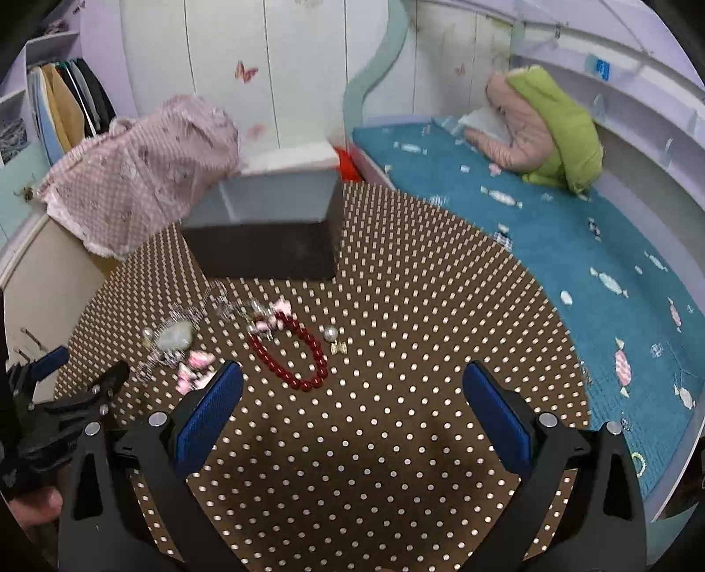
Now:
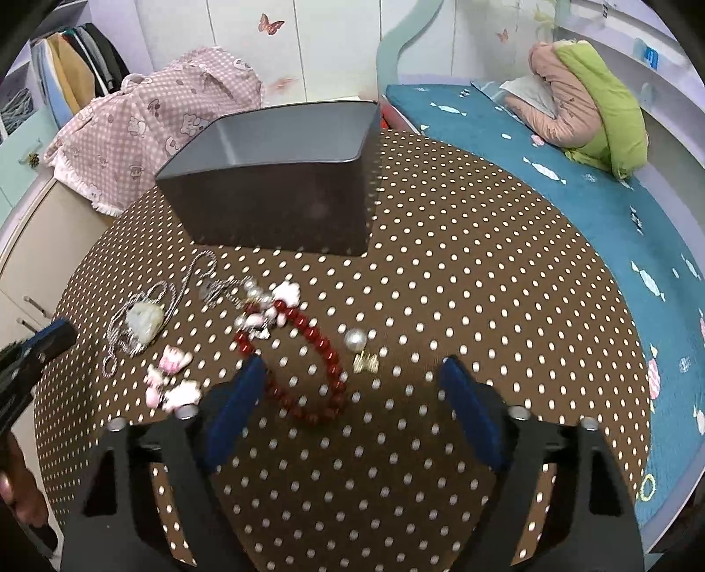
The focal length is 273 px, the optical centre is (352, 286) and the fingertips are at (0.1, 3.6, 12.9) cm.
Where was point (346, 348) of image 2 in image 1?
[325, 340]
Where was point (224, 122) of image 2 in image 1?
[224, 187]
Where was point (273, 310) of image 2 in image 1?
[274, 319]
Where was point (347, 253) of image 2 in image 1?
[322, 279]
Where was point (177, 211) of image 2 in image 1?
[192, 254]
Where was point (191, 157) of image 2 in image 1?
[204, 211]
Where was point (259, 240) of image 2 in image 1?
[256, 273]
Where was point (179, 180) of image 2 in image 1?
[195, 231]
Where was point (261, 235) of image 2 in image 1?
[257, 269]
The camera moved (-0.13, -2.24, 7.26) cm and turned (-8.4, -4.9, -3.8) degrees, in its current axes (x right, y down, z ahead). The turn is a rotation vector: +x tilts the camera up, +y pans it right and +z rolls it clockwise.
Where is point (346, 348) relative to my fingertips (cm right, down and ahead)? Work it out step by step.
In image 1: (325, 340)
Lens distortion: small
With the camera's turn undone = (325, 340) rotated by (8.4, 4.9, 3.8) degrees = (347, 298)
Shift in y = 298 - 348 = -50 px
Pixels from centre = 298 - 286 = 12 px
Depth = (focal length * move down - pixels from centre * move ahead) / shift = (273 * (-2.24) - 12 * 7.26) / (-50) = (-611.52 - 87.12) / (-50) = -698.64 / (-50) = 14.0 cm
Right of the camera = (x - centre x) * depth / focal length = (346 - 352) * 14.0 / 273 = -0.3 cm
Down from the camera = (y - centre y) * depth / focal length = (348 - 286) * 14.0 / 273 = 3.2 cm
Offset = (right, down, depth) - fingertips = (-0.3, 3.2, 14.0) - (0.1, 3.6, 12.9) = (-0.4, -0.4, 1.1) cm
Between the fingers? maybe
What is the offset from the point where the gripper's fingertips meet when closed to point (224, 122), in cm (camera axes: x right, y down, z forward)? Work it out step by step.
In image 1: (224, 187)
Lens distortion: too large to triangulate
Depth by eye ~ 18.1 cm
Right of the camera ~ -10.8 cm
Down from the camera ~ -14.0 cm
Offset = (right, down, depth) - fingertips = (-10.8, -14.0, 18.1) - (0.1, 3.6, 12.9) = (-10.9, -17.6, 5.2) cm
Between the fingers? no
